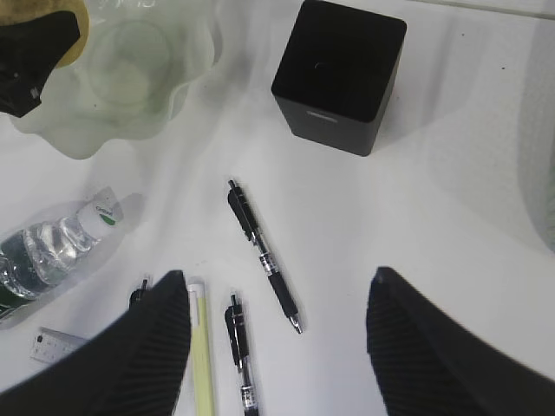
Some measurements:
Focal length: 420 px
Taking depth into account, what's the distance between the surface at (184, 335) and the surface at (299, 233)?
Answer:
272 mm
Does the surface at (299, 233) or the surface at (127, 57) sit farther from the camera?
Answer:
the surface at (127, 57)
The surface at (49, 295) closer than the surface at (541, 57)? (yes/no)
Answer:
no
